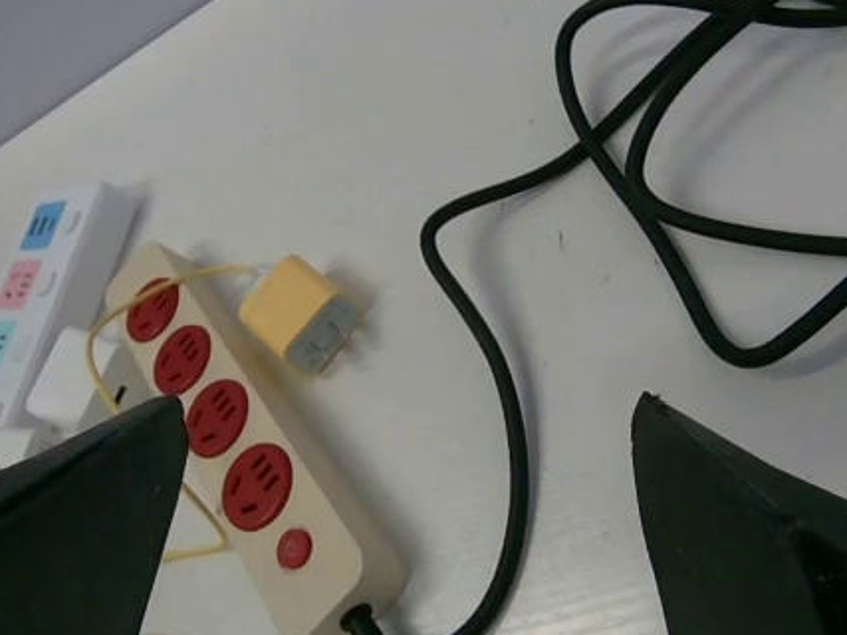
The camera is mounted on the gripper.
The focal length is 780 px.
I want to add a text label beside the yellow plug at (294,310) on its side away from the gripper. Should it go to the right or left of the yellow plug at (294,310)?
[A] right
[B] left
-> B
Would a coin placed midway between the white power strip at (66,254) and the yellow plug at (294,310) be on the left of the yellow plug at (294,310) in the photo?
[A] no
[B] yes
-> B
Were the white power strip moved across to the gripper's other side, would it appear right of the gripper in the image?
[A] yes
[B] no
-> A
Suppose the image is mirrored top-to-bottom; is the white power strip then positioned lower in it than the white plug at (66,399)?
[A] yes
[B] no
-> A
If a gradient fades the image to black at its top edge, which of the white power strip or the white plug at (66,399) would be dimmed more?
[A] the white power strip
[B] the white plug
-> A
